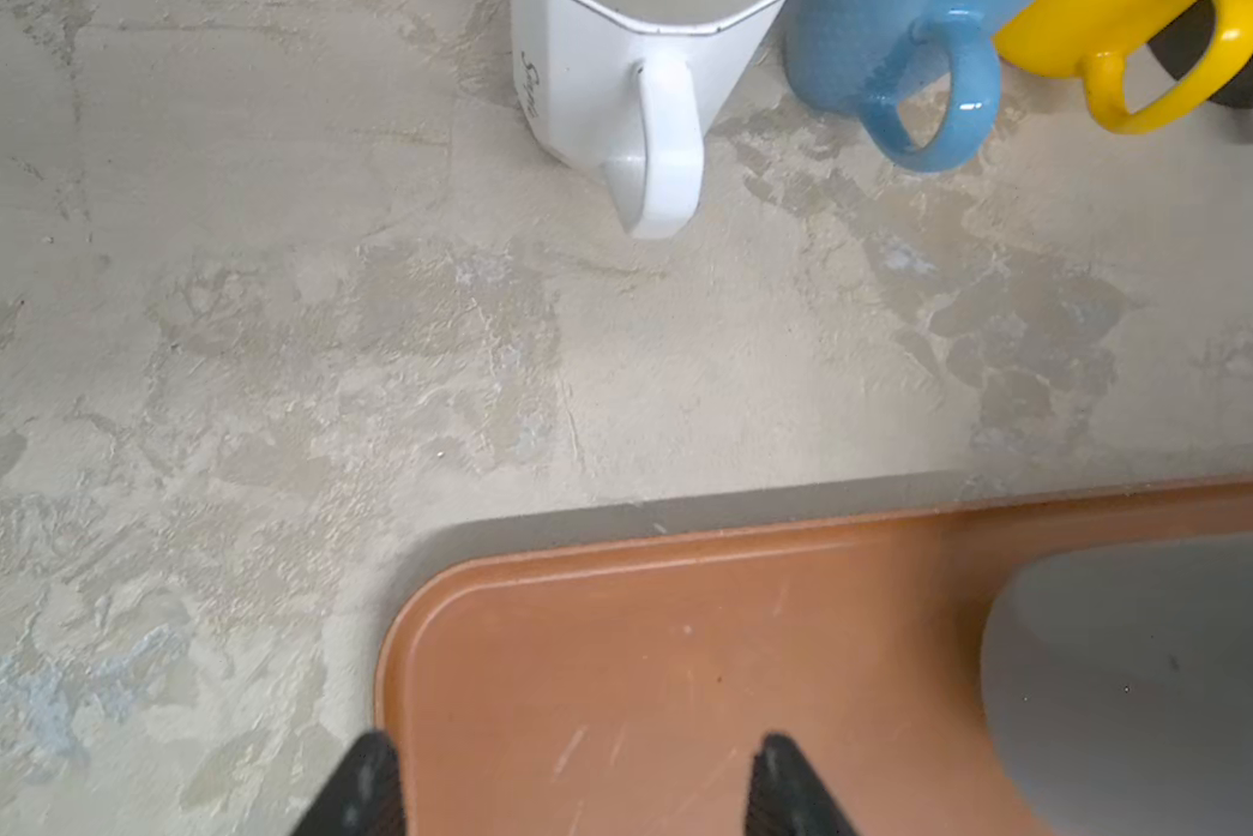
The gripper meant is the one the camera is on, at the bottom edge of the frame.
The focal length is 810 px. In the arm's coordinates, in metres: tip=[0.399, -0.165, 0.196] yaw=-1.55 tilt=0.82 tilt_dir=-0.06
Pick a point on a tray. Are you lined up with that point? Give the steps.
Tray: at (584, 690)
Spot straight below the gripper: (527, 695)
Error right in the image ≈ 0.018 m
Error up in the image ≈ 0.001 m
Image right, in the arm's axes = (cos(yaw), sin(yaw)) = (cos(-1.55), sin(-1.55)) = (0.021, -1.000)
Image up, in the arm's axes = (-sin(yaw), cos(yaw)) = (1.000, 0.021)
Move = error right × image right + error up × image up = 0.018 × (0.021, -1.000) + 0.001 × (1.000, 0.021) = (0.001, -0.018) m
Goal = tip + move = (0.399, -0.165) + (0.001, -0.018) = (0.400, -0.183) m
Distance to move = √(0.001² + (-0.018)²) = 0.018 m
Lined up (within 0.02 m)? 0.018 < 0.02, so yes
